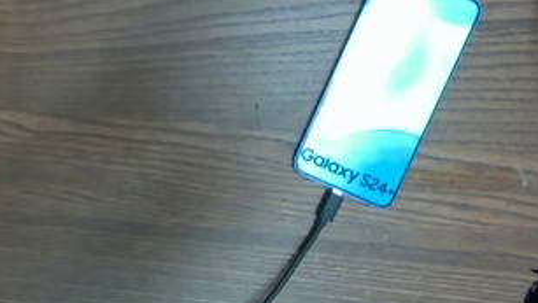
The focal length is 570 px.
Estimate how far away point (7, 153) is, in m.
0.402
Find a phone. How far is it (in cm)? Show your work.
Pixel: (416, 20)
Edges: (337, 63), (435, 108)
Span in the image = √((435 - 337)² + (108 - 63)²) = 108 px
True span ≈ 7.4 cm
Depth = focal length × true span / span in the image = 570 × 7.4 / 108 = 39.1 cm
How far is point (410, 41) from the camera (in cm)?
39.0
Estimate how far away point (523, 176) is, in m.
0.404
